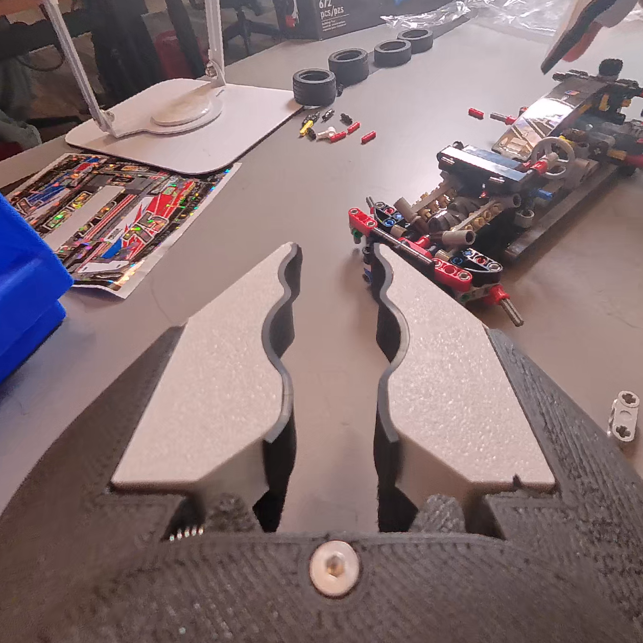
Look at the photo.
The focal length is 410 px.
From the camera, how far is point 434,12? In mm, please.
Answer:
Somewhere near 517mm.
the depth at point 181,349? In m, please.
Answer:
Looks like 0.091m.
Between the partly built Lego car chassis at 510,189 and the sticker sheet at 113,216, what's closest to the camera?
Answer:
The partly built Lego car chassis is closer.
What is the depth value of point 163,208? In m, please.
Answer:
Its depth is about 0.324m.
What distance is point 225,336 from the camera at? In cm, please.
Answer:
Looks like 9.4cm.
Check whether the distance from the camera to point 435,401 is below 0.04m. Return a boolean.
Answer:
false
